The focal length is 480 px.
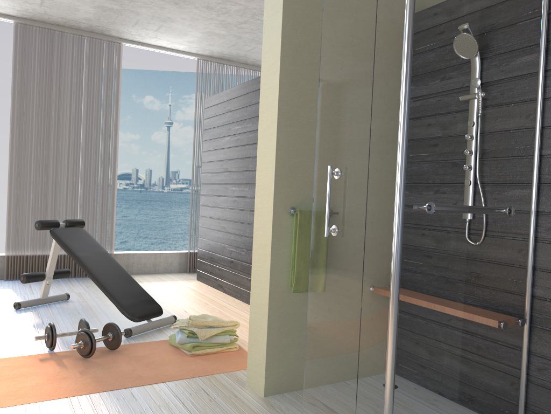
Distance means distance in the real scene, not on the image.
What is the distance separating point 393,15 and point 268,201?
3.56ft

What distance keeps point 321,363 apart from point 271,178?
0.93 meters

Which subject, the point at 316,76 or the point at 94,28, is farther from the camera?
the point at 94,28

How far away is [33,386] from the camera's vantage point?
2433 millimetres

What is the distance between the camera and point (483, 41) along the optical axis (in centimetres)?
190

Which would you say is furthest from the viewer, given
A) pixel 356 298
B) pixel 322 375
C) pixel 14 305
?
pixel 14 305

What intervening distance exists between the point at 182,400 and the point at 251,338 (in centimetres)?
47

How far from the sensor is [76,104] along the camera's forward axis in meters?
5.34

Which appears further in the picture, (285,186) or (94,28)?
(94,28)

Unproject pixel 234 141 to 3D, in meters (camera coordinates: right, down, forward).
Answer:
(-0.42, -0.67, 4.89)

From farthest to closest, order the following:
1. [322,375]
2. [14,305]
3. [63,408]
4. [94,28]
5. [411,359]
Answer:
[94,28] > [14,305] > [63,408] > [322,375] > [411,359]

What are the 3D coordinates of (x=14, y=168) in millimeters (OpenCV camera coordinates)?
(-2769, -402, 5059)

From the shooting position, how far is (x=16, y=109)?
504 centimetres

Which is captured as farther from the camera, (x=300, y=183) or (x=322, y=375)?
(x=300, y=183)

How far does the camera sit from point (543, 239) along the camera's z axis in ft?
6.94

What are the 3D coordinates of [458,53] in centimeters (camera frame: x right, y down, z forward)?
(70, -59, 183)

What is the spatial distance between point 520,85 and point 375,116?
2.33ft

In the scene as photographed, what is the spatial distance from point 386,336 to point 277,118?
47.4 inches

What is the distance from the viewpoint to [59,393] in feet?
7.76

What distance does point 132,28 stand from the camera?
5144 mm

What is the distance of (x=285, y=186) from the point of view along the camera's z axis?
245cm

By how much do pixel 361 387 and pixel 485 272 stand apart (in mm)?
692

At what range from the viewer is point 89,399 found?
7.61 ft
